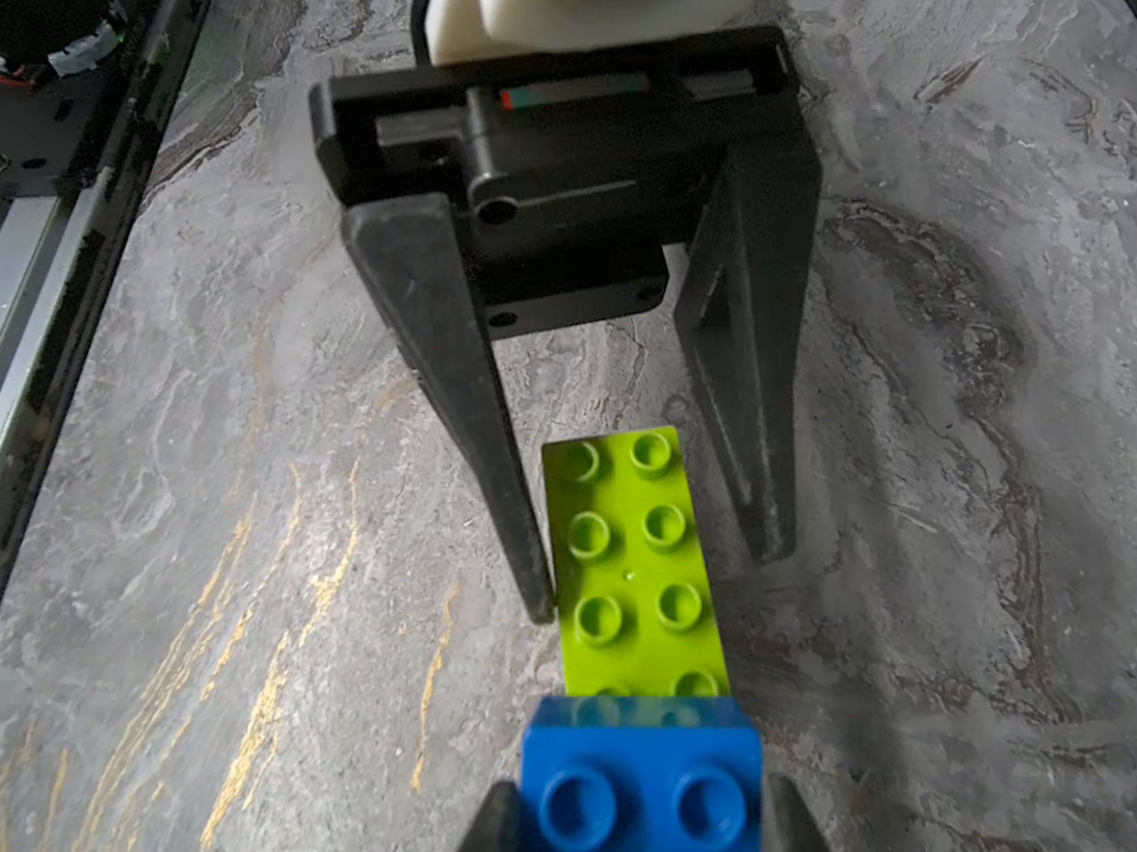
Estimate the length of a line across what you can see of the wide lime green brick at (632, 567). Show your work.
True size ≈ 3.1 cm
Endpoints: (555, 575), (703, 560)
Size in the image = √((703 - 555)² + (575 - 560)²) = 149 px
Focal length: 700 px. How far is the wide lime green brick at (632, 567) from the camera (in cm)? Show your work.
Depth = focal length × true size / size in the image = 700 × 3.1 / 149 = 14.6 cm
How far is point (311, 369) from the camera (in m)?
0.291
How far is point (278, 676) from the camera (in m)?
0.236
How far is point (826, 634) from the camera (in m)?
0.246
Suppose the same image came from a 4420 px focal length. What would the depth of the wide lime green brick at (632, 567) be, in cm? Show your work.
Depth = focal length × true size / size in the image = 4420 × 3.1 / 149 = 92.0 cm
